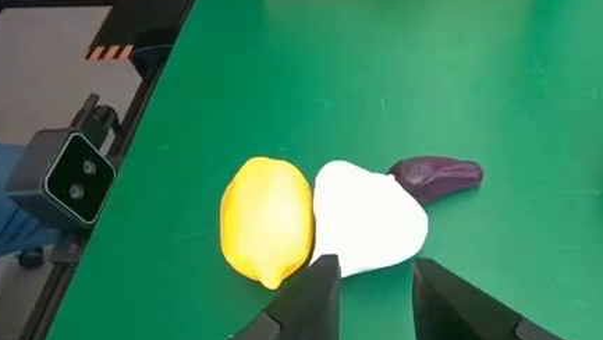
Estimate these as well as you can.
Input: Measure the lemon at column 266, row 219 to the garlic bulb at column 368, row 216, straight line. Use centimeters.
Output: 4.7 centimeters.
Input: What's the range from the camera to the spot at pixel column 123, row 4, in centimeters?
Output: 206.4 centimeters.
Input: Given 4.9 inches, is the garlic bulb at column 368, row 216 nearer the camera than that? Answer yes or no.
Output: No.
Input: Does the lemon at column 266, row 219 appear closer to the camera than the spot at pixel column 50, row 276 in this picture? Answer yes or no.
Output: Yes.
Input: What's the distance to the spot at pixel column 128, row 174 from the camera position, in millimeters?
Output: 303 millimeters.
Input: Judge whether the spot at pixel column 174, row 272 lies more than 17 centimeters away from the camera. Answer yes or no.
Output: Yes.
